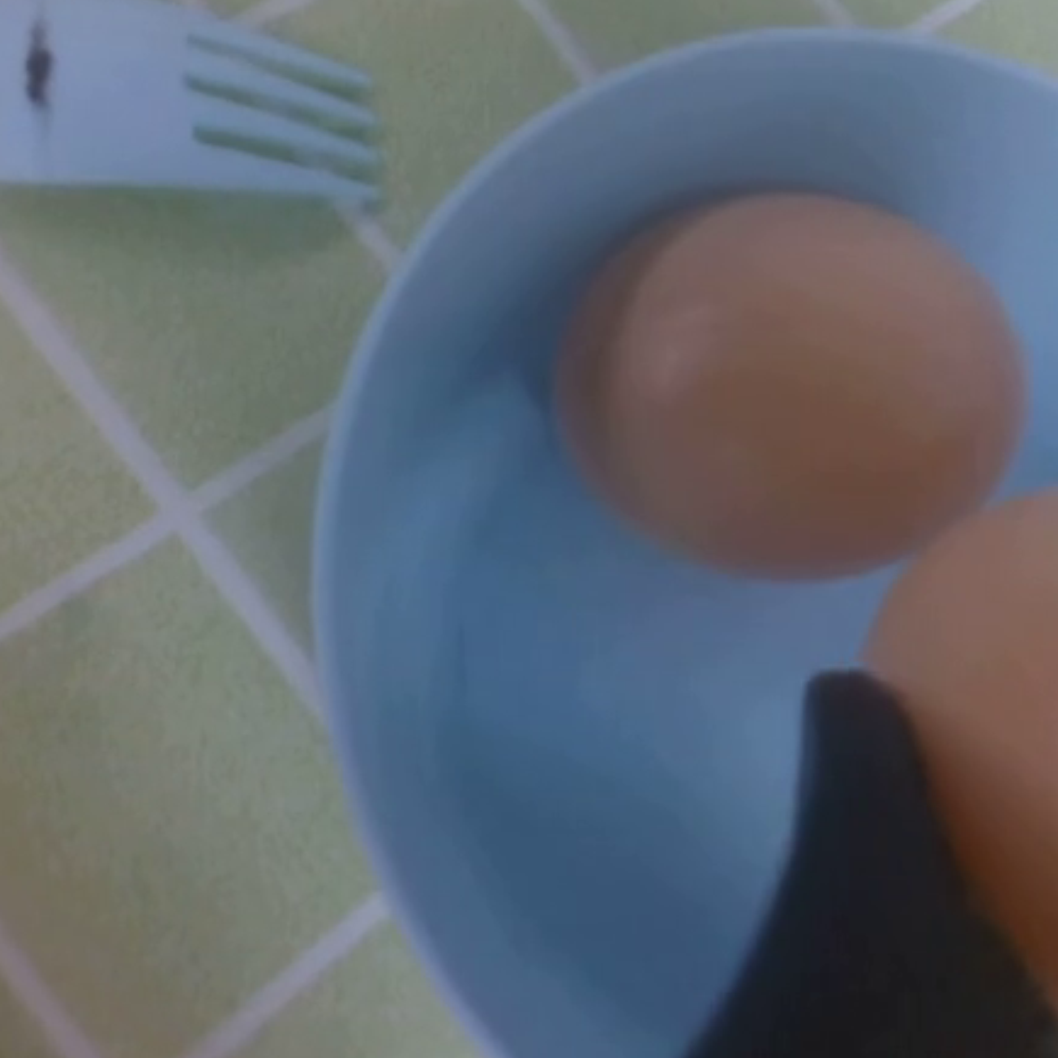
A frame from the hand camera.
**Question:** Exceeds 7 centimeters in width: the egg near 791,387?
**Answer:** No.

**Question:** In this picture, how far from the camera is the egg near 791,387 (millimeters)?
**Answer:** 163

